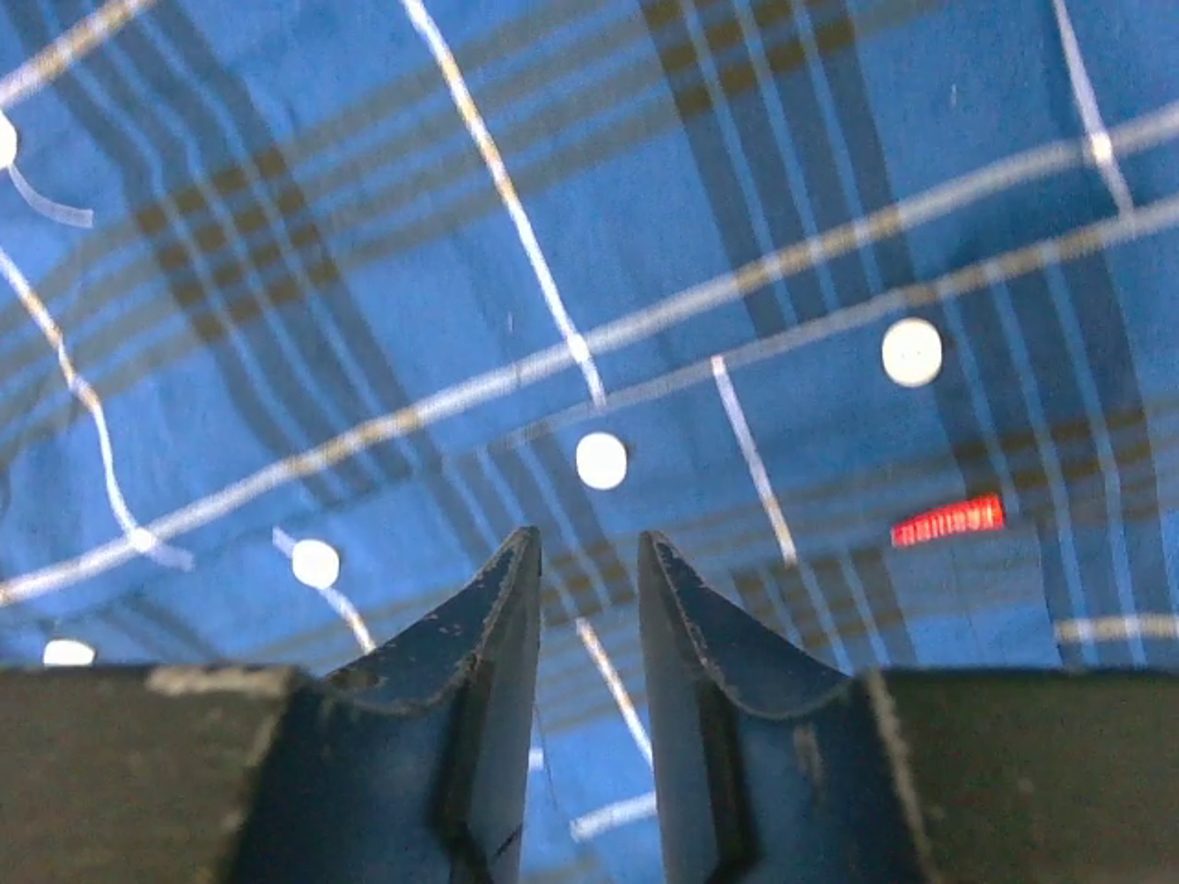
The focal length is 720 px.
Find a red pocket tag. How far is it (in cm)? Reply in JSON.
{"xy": [945, 520], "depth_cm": 17.8}
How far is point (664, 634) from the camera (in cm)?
9.6
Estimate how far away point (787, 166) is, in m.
0.156
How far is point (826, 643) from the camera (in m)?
0.200
